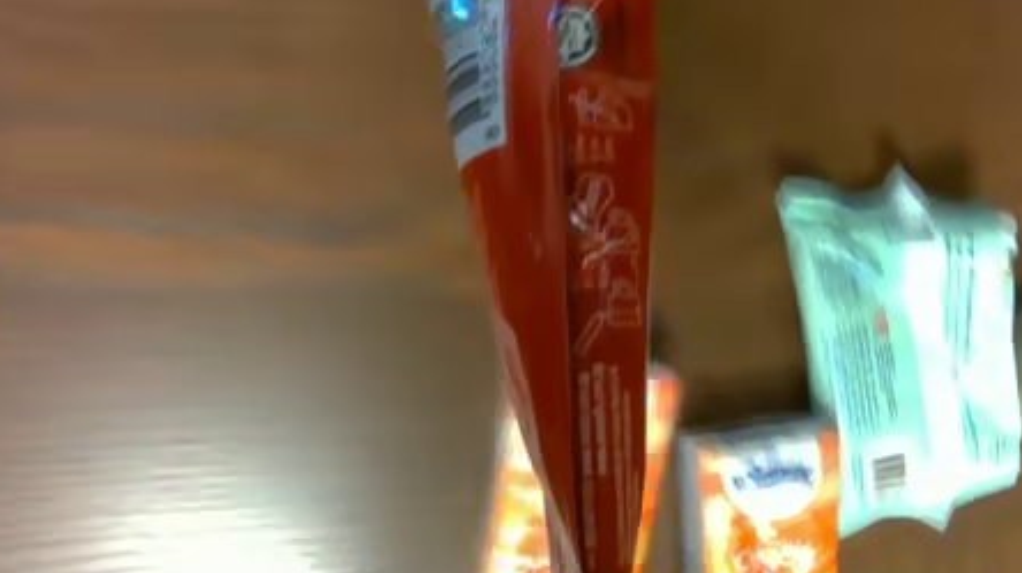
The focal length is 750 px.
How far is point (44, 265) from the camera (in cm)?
21.0
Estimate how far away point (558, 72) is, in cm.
8.7
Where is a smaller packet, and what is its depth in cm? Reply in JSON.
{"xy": [516, 546], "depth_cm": 23.9}
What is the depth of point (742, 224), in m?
0.258
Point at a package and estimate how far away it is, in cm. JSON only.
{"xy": [898, 254], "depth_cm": 23.9}
